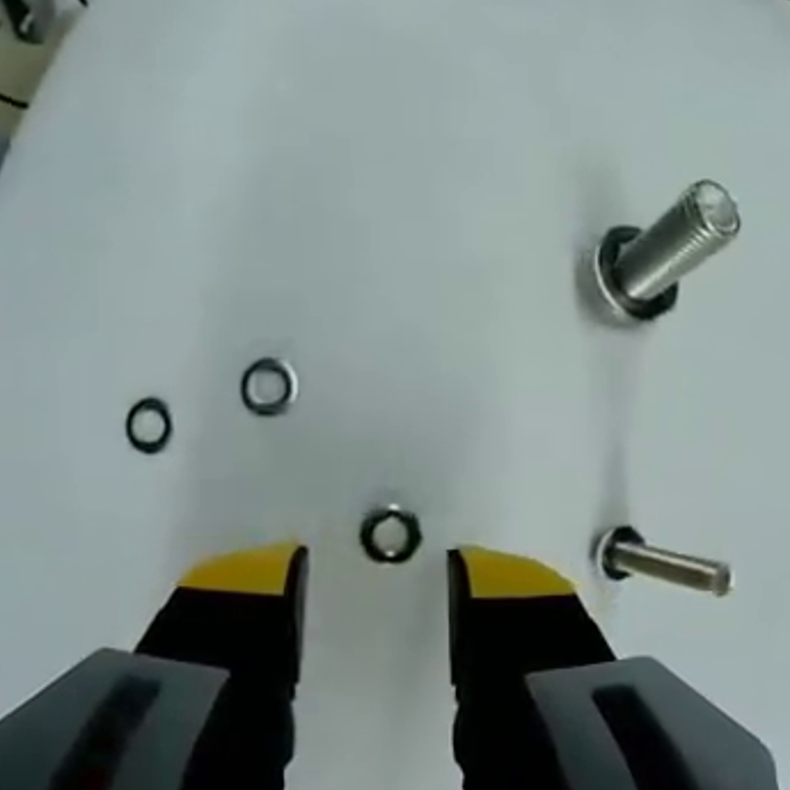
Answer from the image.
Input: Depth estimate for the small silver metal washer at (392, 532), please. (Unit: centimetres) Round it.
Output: 14
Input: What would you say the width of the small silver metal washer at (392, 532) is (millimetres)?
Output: 18
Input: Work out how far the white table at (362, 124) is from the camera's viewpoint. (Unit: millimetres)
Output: 182
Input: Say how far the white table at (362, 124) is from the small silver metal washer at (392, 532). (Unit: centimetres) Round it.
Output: 15
